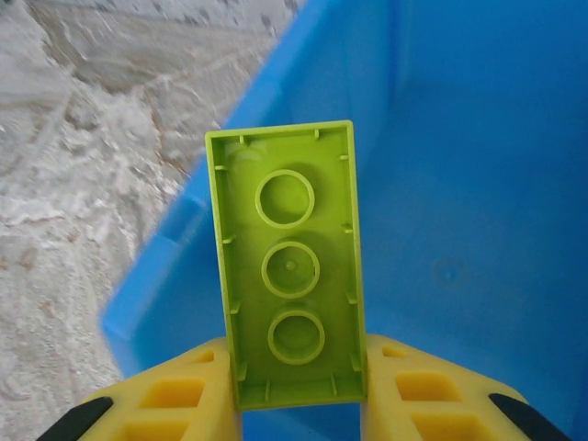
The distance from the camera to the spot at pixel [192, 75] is 278 mm.
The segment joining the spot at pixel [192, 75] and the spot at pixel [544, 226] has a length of 255 mm.
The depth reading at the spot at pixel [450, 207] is 190 mm.
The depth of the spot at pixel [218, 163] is 79 mm.
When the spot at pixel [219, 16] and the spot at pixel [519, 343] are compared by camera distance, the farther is the spot at pixel [219, 16].
